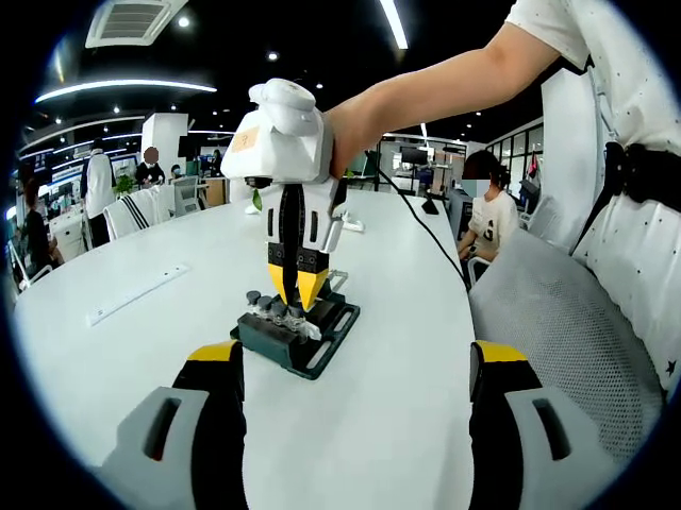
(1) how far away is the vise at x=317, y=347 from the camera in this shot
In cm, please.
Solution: 26.3 centimetres
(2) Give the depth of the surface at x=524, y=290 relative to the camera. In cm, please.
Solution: 25.9 centimetres
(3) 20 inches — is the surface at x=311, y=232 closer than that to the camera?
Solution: Yes
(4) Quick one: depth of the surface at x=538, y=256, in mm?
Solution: 253 millimetres
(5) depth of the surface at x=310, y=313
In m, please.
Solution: 0.287 metres
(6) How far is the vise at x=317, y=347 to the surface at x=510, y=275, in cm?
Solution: 31.9 centimetres
